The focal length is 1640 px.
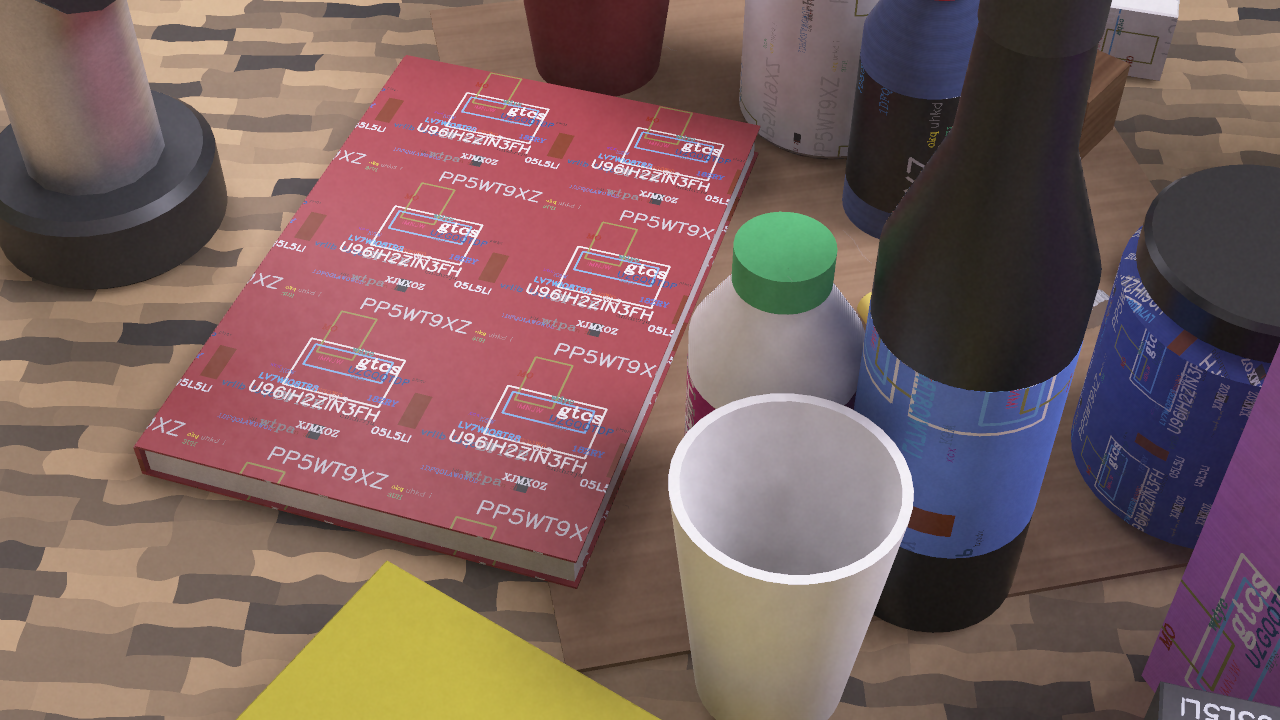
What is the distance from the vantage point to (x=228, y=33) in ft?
2.46

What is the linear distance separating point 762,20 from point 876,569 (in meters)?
0.29

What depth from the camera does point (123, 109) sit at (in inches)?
23.82

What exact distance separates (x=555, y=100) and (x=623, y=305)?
0.13m

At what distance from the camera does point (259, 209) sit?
0.67m

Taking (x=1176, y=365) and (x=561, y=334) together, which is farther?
(x=561, y=334)

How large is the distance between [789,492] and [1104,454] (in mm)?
123

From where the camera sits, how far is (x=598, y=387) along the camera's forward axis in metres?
0.58

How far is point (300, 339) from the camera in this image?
1.947 ft

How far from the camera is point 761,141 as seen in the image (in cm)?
69.6

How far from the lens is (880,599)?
52.3 cm

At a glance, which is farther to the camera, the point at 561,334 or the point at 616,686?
the point at 561,334

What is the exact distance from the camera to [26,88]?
0.59 metres

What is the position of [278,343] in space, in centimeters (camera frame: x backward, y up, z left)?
(-59.2, 0.6, 13.1)

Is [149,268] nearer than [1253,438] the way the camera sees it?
No

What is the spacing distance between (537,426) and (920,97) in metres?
0.19

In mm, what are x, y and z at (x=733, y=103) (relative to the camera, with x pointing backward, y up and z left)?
(-714, 112, -41)
